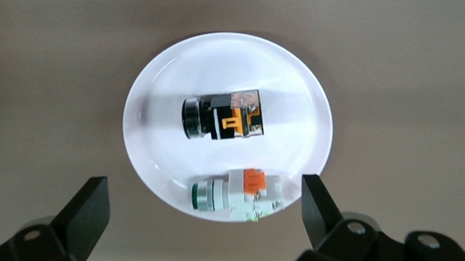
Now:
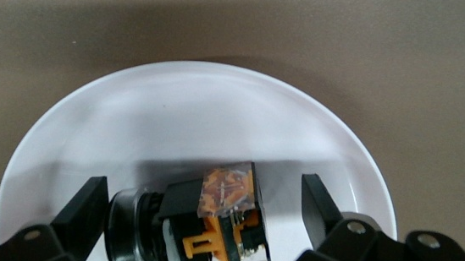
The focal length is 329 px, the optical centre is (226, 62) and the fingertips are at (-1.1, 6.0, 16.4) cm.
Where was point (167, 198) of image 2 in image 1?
[213, 100]
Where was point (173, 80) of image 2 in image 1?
[217, 43]
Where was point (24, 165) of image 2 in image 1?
[138, 88]
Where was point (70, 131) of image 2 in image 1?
[161, 70]
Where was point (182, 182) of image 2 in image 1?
[219, 97]
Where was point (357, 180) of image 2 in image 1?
[315, 105]
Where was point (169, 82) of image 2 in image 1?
[215, 44]
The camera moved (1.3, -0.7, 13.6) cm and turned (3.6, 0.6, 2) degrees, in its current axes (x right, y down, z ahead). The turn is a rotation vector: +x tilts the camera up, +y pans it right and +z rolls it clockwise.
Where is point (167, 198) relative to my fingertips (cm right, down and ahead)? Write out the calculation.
Same point in image 1: (213, 100)
Lens distortion: small
With the camera's turn undone = (213, 100) rotated by (-3.6, -0.6, -2) degrees = (211, 122)
Parallax in y = 122 − 198 = -76 px
Pixels from centre = 122 − 62 = 60 px
Depth = (focal length × move down − pixels from centre × move ahead) / parallax = (329 × (-0.7) − 60 × 13.6) / (-76) = (-230.3 − 816) / (-76) = -1046.3 / (-76) = 13.8 cm
Right of the camera = (x − centre x) × depth / focal length = (167 − 226) × 13.8 / 329 = -2.5 cm
Down from the camera = (y − centre y) × depth / focal length = (198 − 62) × 13.8 / 329 = 5.7 cm
Offset = (right, down, depth) − fingertips = (-2.5, 5.7, 13.8) − (-1.1, 6.0, 16.4) = (-1.4, -0.3, -2.6) cm
Between the fingers? maybe
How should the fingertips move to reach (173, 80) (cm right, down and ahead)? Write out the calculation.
Same point in image 1: (217, 43)
Lens distortion: small
With the camera's turn undone = (217, 43) rotated by (-3.6, -0.6, -2) degrees = (213, 64)
Parallax in x = 213 − 173 = 40 px
Pixels from centre = 213 − 226 = -13 px
Depth = (focal length × move right − pixels from centre × move ahead) / parallax = (329 × 1.3 − (-13) × 13.6) / 40 = (427.7 − (-176.8)) / 40 = 604.5 / 40 = 15.1 cm
Right of the camera = (x − centre x) × depth / focal length = (173 − 226) × 15.1 / 329 = -2.4 cm
Down from the camera = (y − centre y) × depth / focal length = (80 − 62) × 15.1 / 329 = 0.8 cm
Offset = (right, down, depth) − fingertips = (-2.4, 0.8, 15.1) − (-1.1, 6.0, 16.4) = (-1.3, -5.2, -1.3) cm
Between the fingers? no
